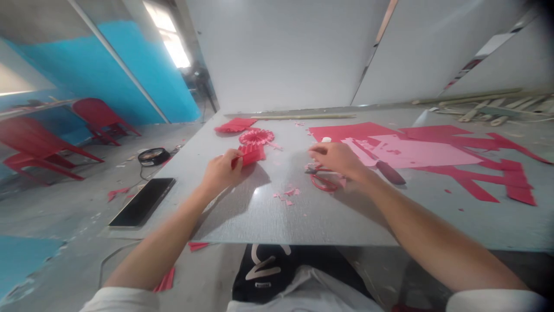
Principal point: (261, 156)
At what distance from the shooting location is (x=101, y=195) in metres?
1.52

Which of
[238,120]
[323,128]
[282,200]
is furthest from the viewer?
[238,120]

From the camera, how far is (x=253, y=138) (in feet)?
1.92

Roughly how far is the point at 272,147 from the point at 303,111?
508mm

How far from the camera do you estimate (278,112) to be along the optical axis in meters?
0.87

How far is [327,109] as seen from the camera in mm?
840

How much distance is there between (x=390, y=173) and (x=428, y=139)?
347 mm

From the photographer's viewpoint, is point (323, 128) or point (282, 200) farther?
point (323, 128)

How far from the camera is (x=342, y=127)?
631 mm

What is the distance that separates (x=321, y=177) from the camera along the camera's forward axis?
1.241 feet

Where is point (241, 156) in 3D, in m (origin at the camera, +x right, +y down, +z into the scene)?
(-0.050, 0.001, 0.344)

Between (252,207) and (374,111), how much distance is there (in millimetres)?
910

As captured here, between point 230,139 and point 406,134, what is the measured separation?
71.4 cm

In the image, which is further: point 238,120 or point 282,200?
point 238,120

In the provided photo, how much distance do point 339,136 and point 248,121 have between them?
46.8cm

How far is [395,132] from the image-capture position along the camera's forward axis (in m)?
0.56

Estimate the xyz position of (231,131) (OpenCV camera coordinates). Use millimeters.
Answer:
(-145, -154, 658)

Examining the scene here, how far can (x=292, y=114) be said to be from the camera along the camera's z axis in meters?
0.82

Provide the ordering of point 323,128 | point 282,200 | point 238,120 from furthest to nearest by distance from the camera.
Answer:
point 238,120 > point 323,128 > point 282,200

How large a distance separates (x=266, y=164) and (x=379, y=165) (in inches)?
12.68

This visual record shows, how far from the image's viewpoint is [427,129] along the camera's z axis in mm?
577

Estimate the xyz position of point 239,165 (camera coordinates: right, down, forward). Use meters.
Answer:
(-0.054, 0.028, 0.331)
